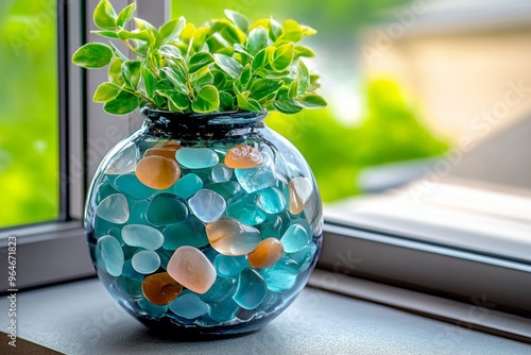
The vase neck length? Reply in plain English. -> Best guess, 9.5 centimetres.
The glass vase rim length? Reply in plain English. -> Best guess, 9.6 centimetres.
The sea glass pebble located at column 233, row 236 length? Reply in plain English. -> Best guess, 4.1 centimetres.
Tell me if the sea glass pebble located at column 233, row 236 would slide into a 1 centimetre opening without touching the sides. (Y/N) -> N.
Does the width of the orange sea glass located at column 157, row 171 exceed 5 centimetres? (Y/N) -> N.
